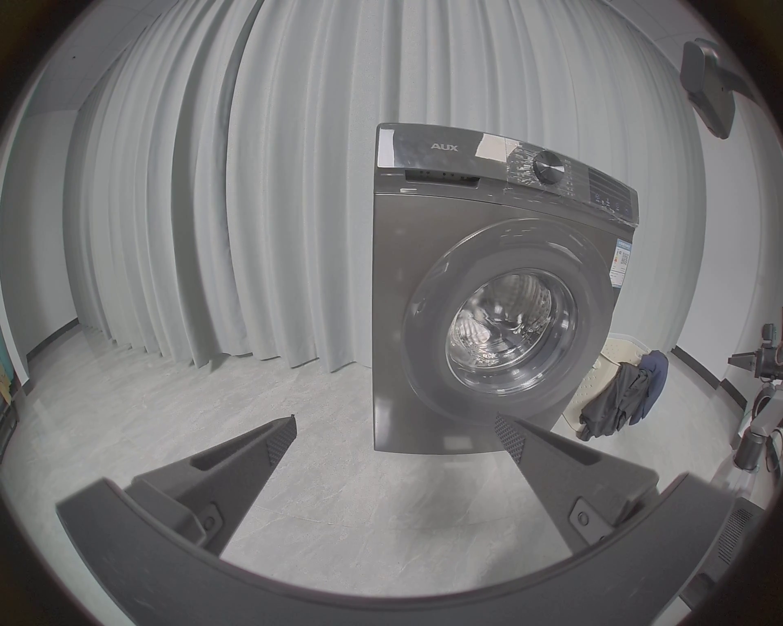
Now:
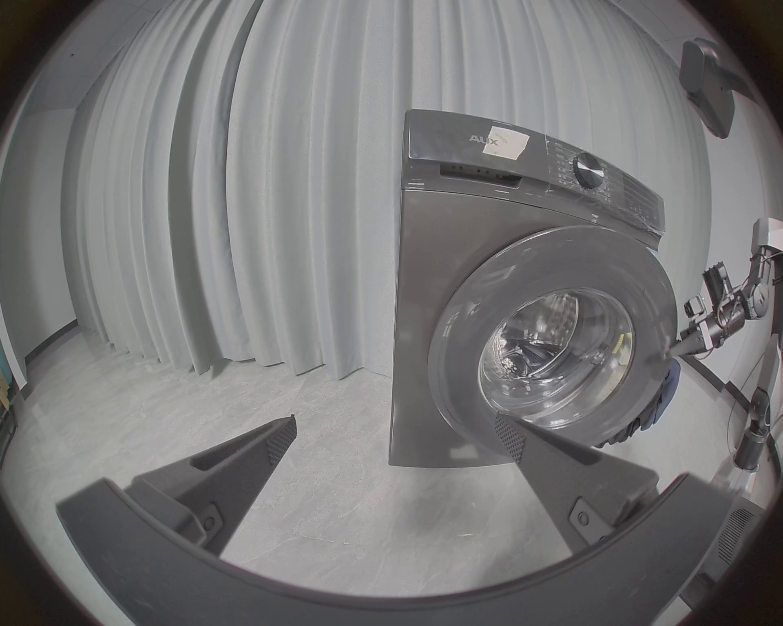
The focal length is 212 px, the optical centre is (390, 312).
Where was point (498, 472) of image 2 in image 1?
[480, 460]
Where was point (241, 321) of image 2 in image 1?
[239, 316]
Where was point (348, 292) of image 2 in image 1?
[339, 288]
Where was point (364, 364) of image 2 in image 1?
[355, 358]
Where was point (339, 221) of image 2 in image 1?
[330, 221]
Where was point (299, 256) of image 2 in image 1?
[293, 255]
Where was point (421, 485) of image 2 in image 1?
[405, 471]
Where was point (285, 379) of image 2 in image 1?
[280, 371]
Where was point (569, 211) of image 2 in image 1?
[529, 207]
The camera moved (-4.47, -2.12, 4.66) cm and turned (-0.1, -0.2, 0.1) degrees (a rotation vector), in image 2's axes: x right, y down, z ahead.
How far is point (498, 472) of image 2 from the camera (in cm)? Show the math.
In image 1: (480, 460)
Lens distortion: too large to triangulate
Estimated depth ≈ 53.4 cm
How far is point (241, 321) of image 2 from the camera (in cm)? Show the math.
In image 1: (239, 316)
Lens distortion: too large to triangulate
Estimated depth ≈ 86.4 cm
